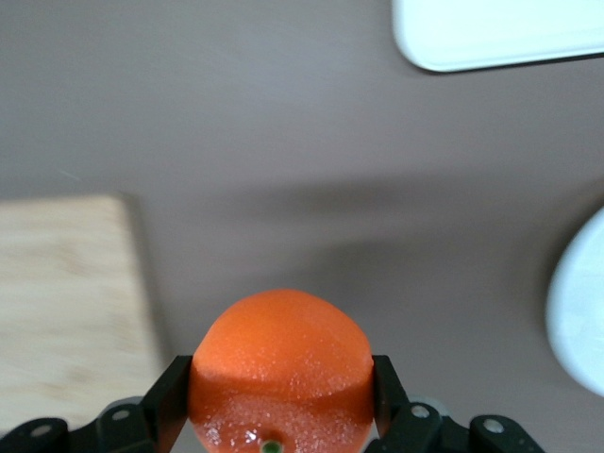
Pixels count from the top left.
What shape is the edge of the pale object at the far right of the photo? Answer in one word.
Curved
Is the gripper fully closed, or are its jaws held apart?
Its jaws are held apart, with a piece of fruit between them.
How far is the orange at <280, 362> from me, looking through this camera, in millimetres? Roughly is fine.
126mm
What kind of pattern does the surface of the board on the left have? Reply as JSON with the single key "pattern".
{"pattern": "wood grain"}
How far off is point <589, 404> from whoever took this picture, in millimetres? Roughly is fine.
373mm
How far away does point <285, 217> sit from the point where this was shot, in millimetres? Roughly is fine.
328mm
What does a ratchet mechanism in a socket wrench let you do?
Turn a fastener without repositioning the wrench
